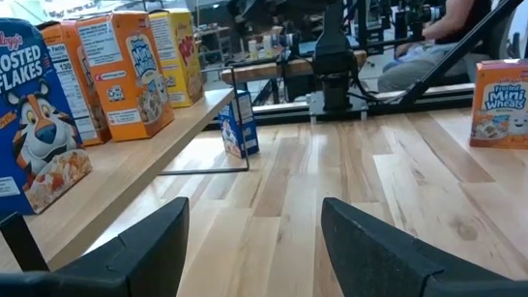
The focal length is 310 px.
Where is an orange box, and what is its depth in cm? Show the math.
Pixel: (505, 106)
Endpoints: (503, 147), (508, 60)
Span in the image = sqrt((508 - 503)**2 + (147 - 60)**2) = 87 px
True span ~ 12.7 cm
Distance from the camera = focal length * true span / span in the image = 310 * 12.7 / 87 = 45.3 cm
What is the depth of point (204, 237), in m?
0.401
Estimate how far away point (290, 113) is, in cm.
76.7
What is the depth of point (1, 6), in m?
3.188
